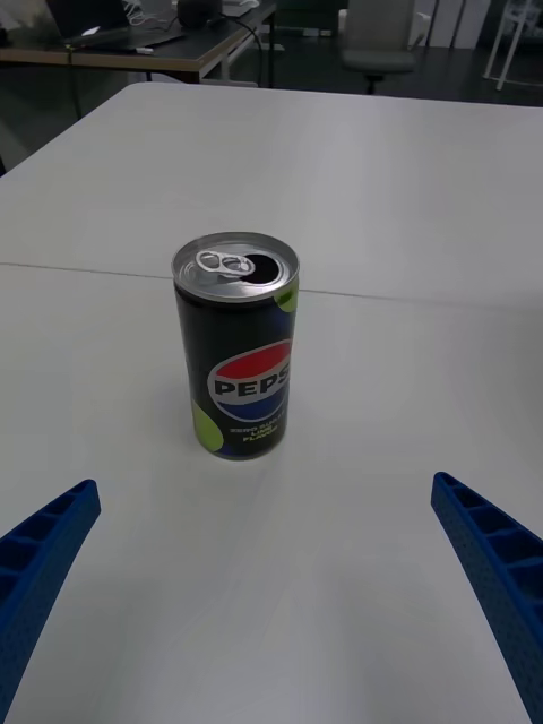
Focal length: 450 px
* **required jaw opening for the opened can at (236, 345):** 0.05 m
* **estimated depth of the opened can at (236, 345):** 0.18 m
